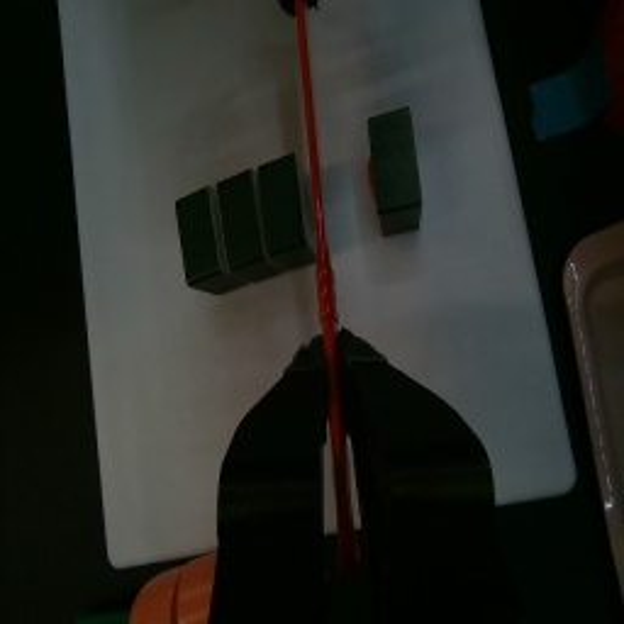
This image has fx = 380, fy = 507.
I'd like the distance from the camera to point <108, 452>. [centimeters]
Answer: 25.8 cm.
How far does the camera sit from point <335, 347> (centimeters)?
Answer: 12.4 cm.
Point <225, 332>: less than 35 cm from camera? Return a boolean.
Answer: True
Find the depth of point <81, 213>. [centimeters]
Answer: 27.6 cm.
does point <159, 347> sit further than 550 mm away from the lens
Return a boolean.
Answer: False
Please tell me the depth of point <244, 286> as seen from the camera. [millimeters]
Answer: 240 mm.
